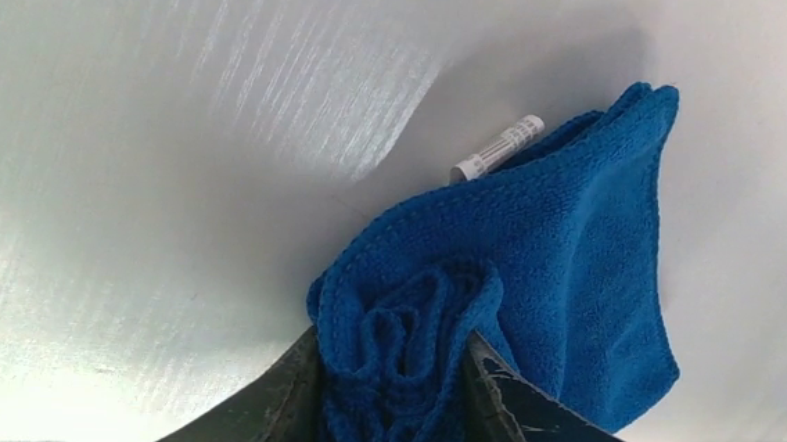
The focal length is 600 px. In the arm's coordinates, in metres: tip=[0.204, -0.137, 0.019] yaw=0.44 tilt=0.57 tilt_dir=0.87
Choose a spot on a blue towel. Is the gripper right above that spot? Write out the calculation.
Blue towel: at (510, 257)
Going straight down, the gripper lands at: (367, 308)
Error right in the picture ≈ 0.032 m
Error up in the picture ≈ 0.016 m
Picture right, in the arm's axes = (cos(yaw), sin(yaw)) = (cos(0.44), sin(0.44)) = (0.905, 0.426)
Picture up, in the arm's axes = (-sin(yaw), cos(yaw)) = (-0.426, 0.905)
Move = error right · picture right + error up · picture up = 0.032 · (0.905, 0.426) + 0.016 · (-0.426, 0.905) = (0.022, 0.028) m
Target = tip + move = (0.204, -0.137) + (0.022, 0.028) = (0.226, -0.109) m
Length of the move = √(0.022² + 0.028²) = 0.036 m
Lined up (within 0.02 m)? 0.036 ≥ 0.02, so no
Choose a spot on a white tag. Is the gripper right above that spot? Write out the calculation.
White tag: at (514, 139)
Going straight down, the gripper lands at: (367, 308)
Error right in the picture ≈ 0.043 m
Error up in the picture ≈ 0.039 m
Picture right, in the arm's axes = (cos(yaw), sin(yaw)) = (cos(0.44), sin(0.44)) = (0.905, 0.426)
Picture up, in the arm's axes = (-sin(yaw), cos(yaw)) = (-0.426, 0.905)
Move = error right · picture right + error up · picture up = 0.043 · (0.905, 0.426) + 0.039 · (-0.426, 0.905) = (0.022, 0.054) m
Target = tip + move = (0.204, -0.137) + (0.022, 0.054) = (0.226, -0.083) m
Length of the move = √(0.022² + 0.054²) = 0.058 m
Lined up (within 0.02 m)? 0.058 ≥ 0.02, so no
